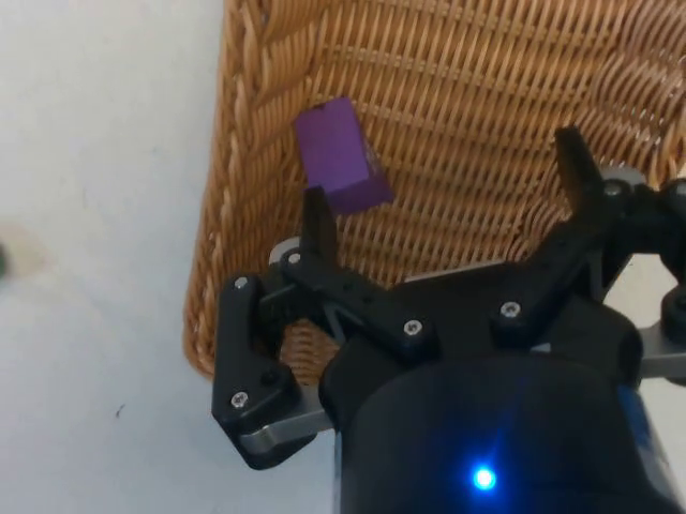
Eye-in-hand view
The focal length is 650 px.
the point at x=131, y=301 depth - 40.2 cm
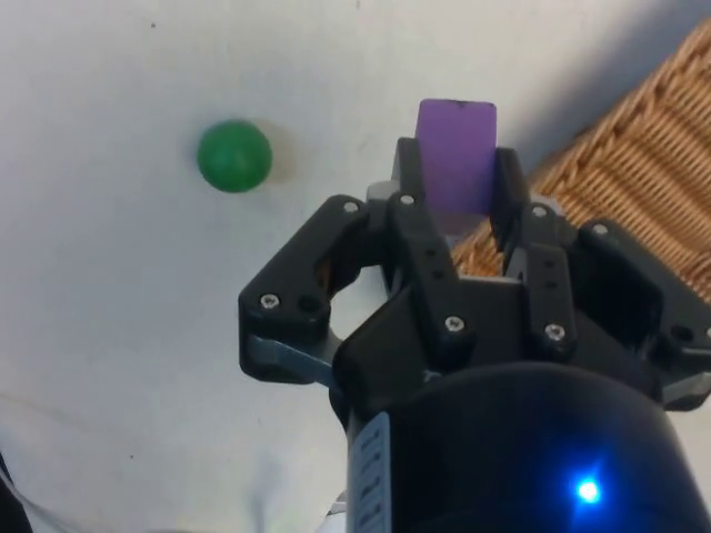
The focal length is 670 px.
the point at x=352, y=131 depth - 42.2 cm
